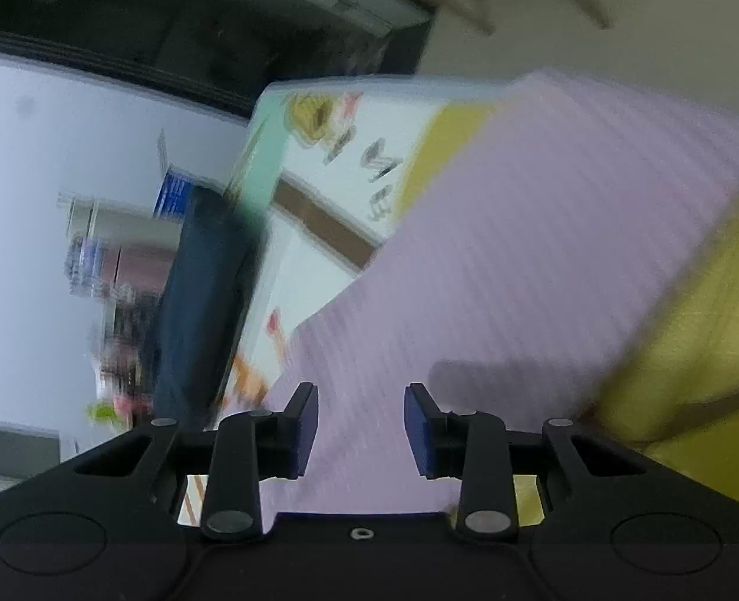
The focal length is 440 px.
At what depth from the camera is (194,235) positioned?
0.418m

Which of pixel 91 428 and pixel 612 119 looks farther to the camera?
pixel 91 428

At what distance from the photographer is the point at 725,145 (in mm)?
110

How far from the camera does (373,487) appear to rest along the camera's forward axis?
20.7 cm

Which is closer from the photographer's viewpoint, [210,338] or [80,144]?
[210,338]

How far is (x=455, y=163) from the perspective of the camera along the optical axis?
0.207m

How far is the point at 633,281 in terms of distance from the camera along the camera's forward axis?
0.421 ft

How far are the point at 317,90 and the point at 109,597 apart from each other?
0.423 meters

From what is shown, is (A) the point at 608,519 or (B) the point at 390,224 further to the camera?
(B) the point at 390,224

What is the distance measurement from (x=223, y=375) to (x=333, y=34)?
2.615 m

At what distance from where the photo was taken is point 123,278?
26.43 inches

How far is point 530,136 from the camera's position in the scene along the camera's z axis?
173 millimetres

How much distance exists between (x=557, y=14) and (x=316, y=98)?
3.872 ft

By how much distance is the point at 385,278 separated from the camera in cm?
23.5

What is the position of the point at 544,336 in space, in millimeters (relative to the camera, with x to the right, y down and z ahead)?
(64, 13, 153)

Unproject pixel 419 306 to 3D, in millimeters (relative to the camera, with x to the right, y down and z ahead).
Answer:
(24, 3, 209)

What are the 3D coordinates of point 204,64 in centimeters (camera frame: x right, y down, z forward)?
(-127.4, -182.4, 287.4)

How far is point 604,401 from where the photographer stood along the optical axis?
13.1 cm

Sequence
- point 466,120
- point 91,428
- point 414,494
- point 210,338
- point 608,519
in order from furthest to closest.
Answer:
point 91,428 → point 210,338 → point 466,120 → point 414,494 → point 608,519

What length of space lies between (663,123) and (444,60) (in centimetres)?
162.7

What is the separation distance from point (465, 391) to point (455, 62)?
1.595 metres

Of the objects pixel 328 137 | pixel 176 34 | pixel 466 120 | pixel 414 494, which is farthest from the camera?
pixel 176 34

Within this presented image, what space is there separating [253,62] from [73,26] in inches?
59.45
